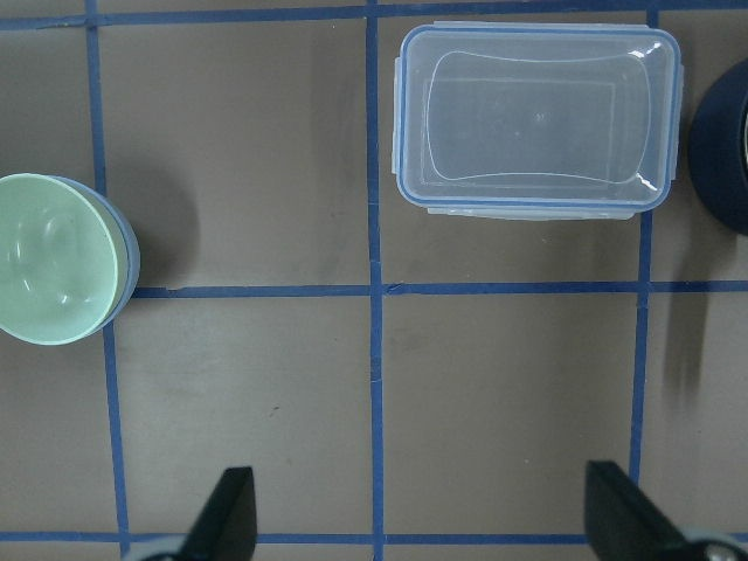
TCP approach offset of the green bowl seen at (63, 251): 12.8 in
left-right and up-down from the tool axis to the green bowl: left 11.4 in, up 1.9 in
